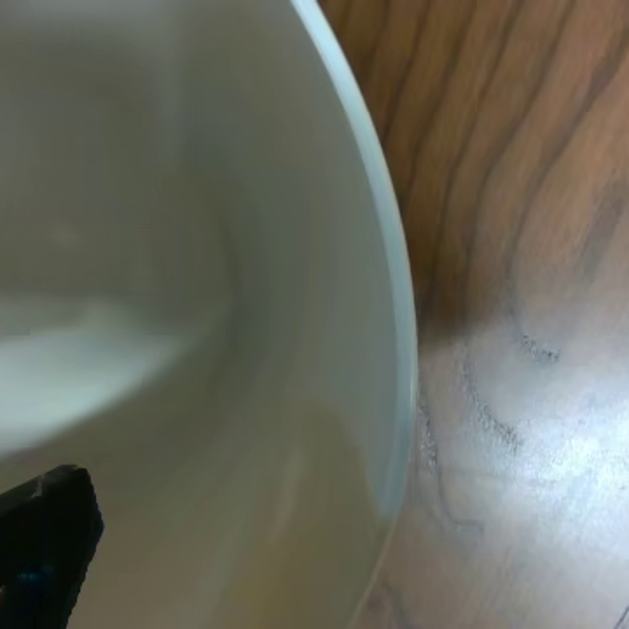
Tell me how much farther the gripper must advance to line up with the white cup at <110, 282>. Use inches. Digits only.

2.2

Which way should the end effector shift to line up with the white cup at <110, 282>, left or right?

left

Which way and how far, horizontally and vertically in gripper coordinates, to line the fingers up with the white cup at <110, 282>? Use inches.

left 2.4 / up 0.8

